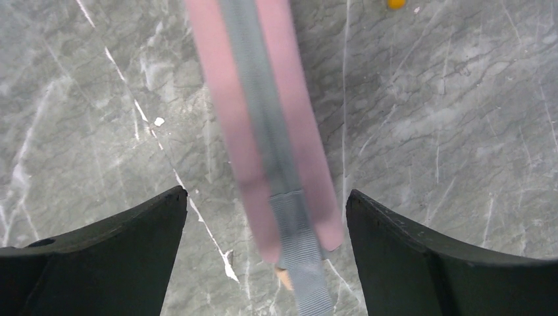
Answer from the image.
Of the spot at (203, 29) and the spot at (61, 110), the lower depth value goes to the spot at (203, 29).
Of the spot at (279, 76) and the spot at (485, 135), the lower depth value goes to the spot at (279, 76).
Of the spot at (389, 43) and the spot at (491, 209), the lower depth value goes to the spot at (389, 43).
